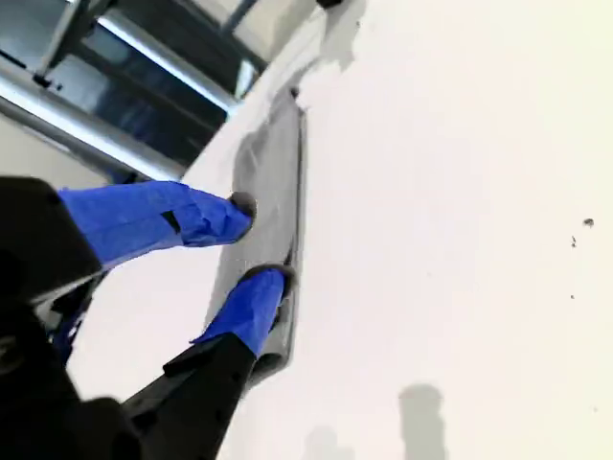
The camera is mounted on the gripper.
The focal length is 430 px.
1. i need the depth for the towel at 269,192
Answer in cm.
37.1cm.
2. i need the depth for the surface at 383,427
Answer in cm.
17.6cm.
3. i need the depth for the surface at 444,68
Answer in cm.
26.1cm.
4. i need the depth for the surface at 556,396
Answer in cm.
13.2cm.
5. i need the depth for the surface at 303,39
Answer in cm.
49.3cm.
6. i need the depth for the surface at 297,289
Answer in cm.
27.5cm.
